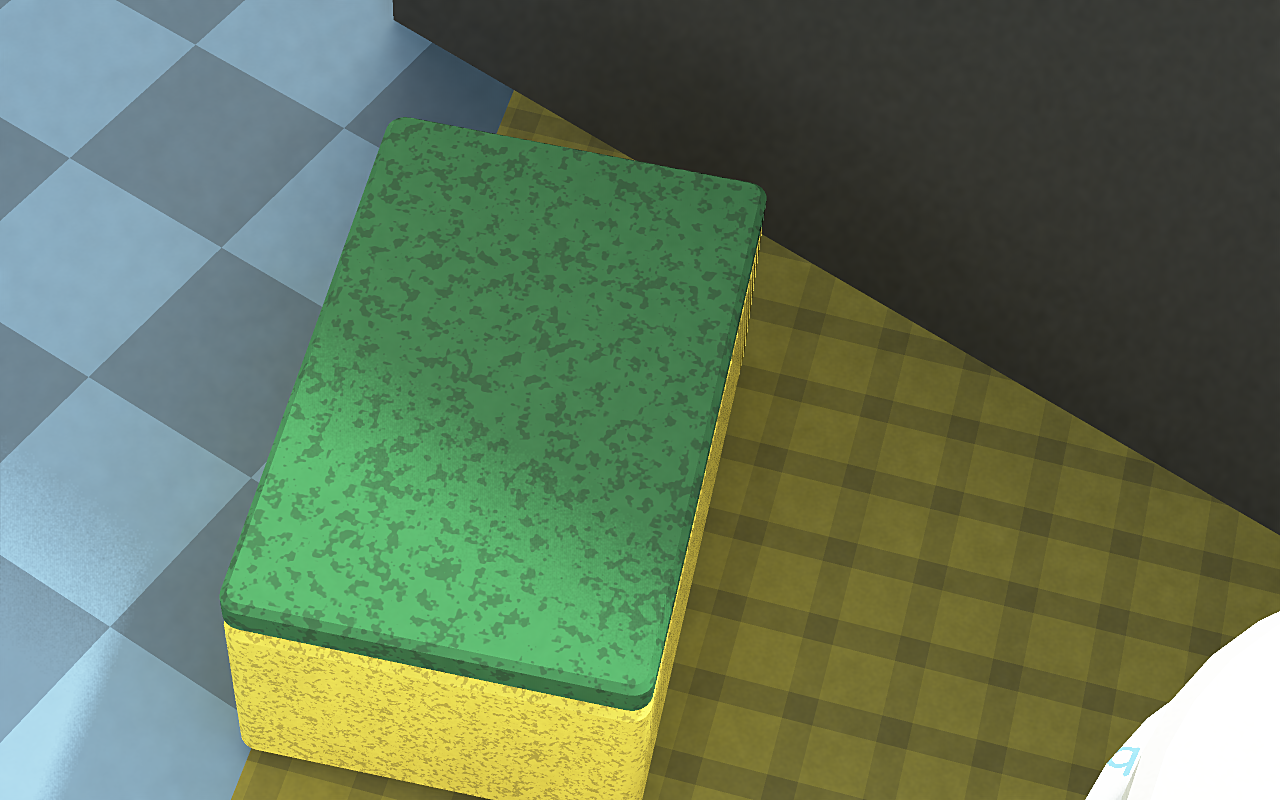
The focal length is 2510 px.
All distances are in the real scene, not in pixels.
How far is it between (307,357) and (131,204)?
80mm

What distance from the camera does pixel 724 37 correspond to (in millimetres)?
388

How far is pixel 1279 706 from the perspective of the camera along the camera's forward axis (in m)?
0.250

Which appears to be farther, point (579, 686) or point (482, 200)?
point (482, 200)

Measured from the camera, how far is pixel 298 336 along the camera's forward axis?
0.399 m

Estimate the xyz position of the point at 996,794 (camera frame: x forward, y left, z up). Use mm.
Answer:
(358, -51, -56)

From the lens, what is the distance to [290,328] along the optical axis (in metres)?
0.400

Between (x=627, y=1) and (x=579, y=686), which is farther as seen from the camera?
(x=627, y=1)

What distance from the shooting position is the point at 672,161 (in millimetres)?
418

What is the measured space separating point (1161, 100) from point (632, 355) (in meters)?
0.080

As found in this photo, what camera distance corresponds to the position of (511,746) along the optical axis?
33.7cm

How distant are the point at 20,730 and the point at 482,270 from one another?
92mm

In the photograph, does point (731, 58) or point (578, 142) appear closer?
point (731, 58)

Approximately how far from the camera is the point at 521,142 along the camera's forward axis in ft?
1.220

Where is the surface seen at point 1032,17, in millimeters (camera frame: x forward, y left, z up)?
(345, -54, 53)

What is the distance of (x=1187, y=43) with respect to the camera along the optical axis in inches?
13.02

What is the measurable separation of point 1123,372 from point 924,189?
4.1 cm

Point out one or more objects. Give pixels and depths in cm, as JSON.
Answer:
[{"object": "sponge", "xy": [495, 469], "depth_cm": 33.7}]
